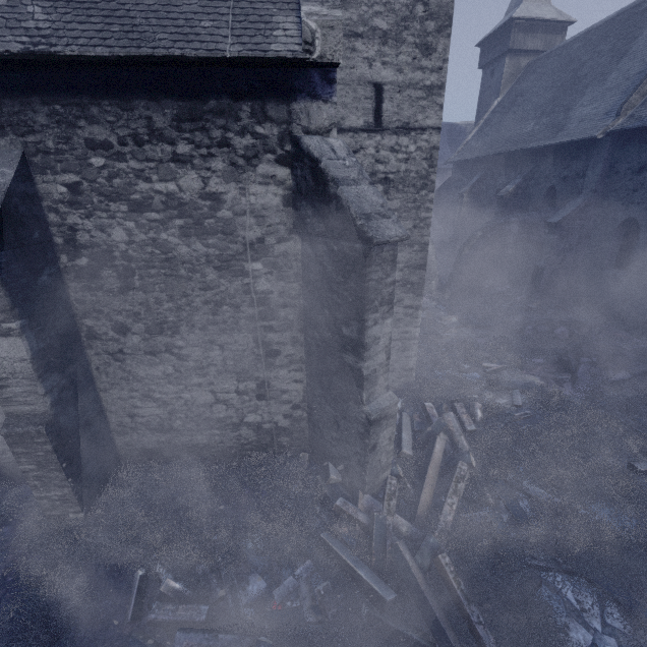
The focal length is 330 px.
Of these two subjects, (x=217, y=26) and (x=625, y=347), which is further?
(x=625, y=347)

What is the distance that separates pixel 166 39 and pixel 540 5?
29759 mm

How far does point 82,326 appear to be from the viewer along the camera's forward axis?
17.8 feet

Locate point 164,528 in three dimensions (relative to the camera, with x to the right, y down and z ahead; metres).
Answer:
(-2.63, 3.38, 5.38)

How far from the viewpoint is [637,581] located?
4.50 metres

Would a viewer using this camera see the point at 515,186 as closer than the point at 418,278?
No

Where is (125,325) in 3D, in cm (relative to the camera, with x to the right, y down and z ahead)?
(-332, 2, 547)

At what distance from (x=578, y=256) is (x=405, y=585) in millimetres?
15568

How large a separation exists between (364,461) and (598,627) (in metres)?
3.52

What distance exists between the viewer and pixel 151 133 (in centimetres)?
448

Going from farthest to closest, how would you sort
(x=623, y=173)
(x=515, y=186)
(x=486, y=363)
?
(x=515, y=186), (x=623, y=173), (x=486, y=363)

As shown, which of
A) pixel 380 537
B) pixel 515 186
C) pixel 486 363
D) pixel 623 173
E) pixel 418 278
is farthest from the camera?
pixel 515 186

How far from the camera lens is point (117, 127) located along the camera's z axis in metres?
4.43

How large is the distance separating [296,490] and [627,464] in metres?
6.75

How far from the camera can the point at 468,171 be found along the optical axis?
897 inches

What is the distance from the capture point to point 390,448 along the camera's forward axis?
552 cm

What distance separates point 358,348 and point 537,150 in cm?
1791

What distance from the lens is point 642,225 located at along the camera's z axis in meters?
11.9

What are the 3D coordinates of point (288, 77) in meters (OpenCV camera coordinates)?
(-0.47, -3.31, 4.38)

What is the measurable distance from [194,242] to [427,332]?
965cm

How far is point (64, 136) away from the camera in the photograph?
4.42m

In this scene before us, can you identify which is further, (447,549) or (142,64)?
(447,549)

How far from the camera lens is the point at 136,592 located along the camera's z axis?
4.54 metres
